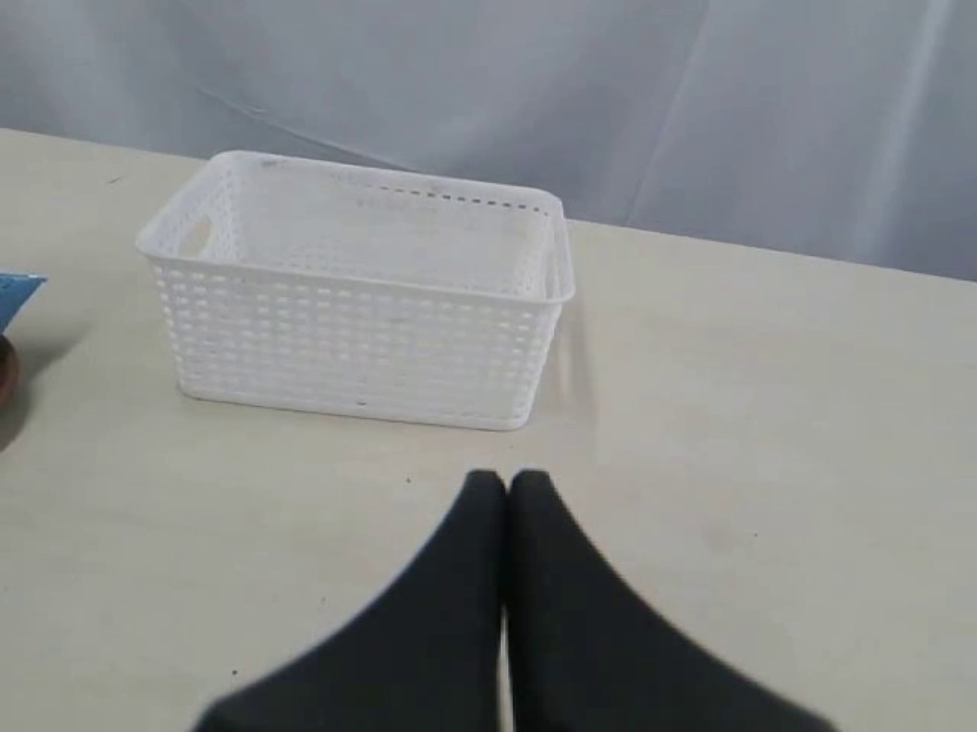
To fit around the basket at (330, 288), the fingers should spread 19.4 centimetres.
